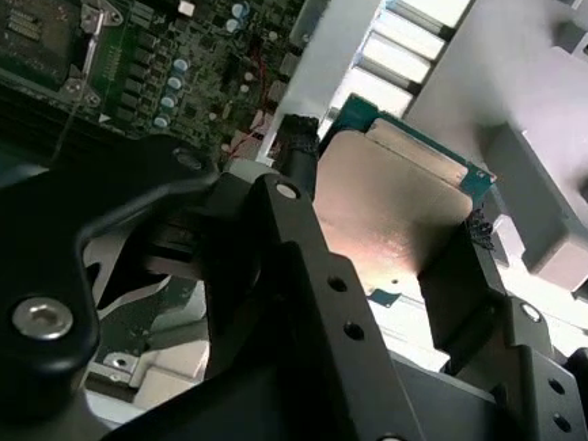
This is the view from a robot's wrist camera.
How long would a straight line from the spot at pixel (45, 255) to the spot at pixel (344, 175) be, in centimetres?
8.0 centimetres
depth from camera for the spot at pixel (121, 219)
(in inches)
3.4 inches
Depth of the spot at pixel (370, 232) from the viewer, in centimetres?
14.6 centimetres
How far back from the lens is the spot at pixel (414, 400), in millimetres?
79 millimetres
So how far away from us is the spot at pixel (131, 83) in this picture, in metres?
0.342 metres
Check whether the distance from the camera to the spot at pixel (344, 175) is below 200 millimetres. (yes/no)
Yes
